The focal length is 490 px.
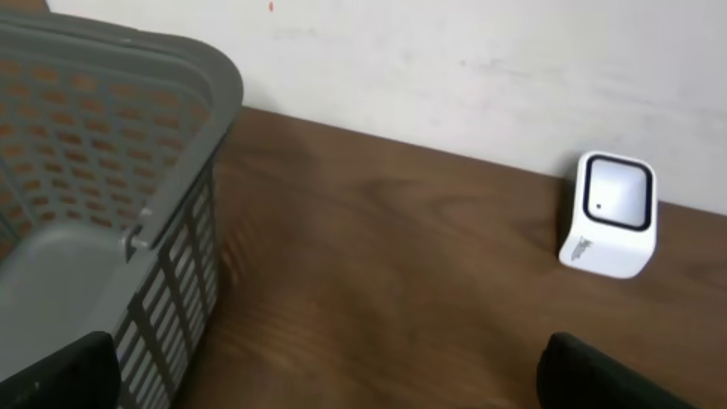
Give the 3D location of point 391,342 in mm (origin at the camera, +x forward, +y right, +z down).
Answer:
(508, 28, 141)

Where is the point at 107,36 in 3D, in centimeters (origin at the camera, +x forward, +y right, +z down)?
(33.3, -18.6, -12.1)

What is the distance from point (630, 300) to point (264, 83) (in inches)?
20.81

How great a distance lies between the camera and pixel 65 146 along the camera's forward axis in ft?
1.438

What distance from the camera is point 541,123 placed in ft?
2.021

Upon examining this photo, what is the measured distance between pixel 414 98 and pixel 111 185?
14.84 inches

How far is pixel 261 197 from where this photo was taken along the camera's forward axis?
60.7cm

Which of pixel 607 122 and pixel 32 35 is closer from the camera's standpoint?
pixel 32 35

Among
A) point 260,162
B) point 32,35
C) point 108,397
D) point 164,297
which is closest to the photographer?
point 108,397

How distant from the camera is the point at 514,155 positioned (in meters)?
0.666

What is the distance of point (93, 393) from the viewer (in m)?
0.085

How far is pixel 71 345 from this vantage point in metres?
0.082

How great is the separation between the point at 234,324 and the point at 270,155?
0.246 metres

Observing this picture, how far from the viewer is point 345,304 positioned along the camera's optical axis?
0.528m

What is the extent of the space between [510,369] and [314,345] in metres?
0.198

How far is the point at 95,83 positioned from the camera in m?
0.366

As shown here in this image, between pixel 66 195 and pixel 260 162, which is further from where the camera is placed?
pixel 260 162
